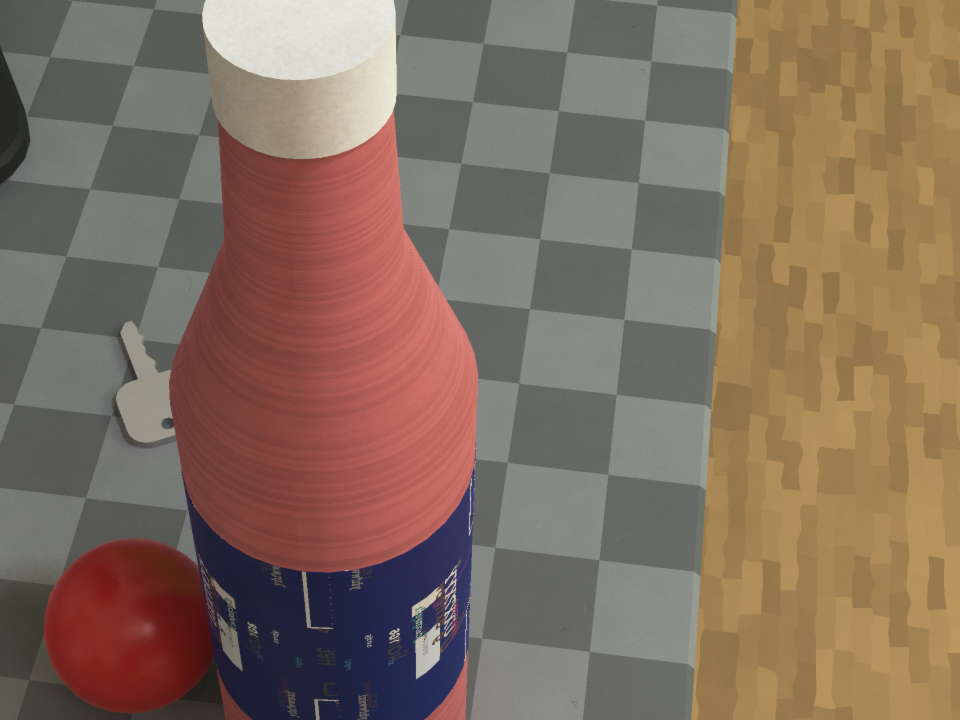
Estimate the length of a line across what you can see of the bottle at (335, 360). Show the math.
True span ≈ 5.8 cm
Endpoints: (173, 360), (475, 360)
Span in pixels = 475 - 173 = 302 px
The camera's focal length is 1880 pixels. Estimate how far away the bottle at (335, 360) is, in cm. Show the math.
Depth = focal length × true span / span in pixels = 1880 × 5.8 / 302 = 36.1 cm
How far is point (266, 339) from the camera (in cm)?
33.0
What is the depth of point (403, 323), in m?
0.336
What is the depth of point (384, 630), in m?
0.387
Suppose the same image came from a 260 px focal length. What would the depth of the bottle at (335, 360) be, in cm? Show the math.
Depth = focal length × true span / span in pixels = 260 × 5.8 / 302 = 5.0 cm
